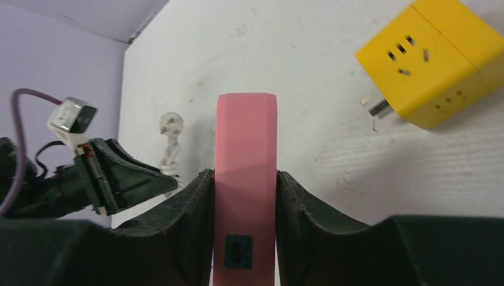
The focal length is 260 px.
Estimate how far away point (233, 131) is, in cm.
12.2
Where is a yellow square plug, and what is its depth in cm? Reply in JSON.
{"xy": [431, 59], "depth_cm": 14.7}
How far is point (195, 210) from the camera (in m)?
0.087
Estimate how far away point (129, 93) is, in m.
0.783
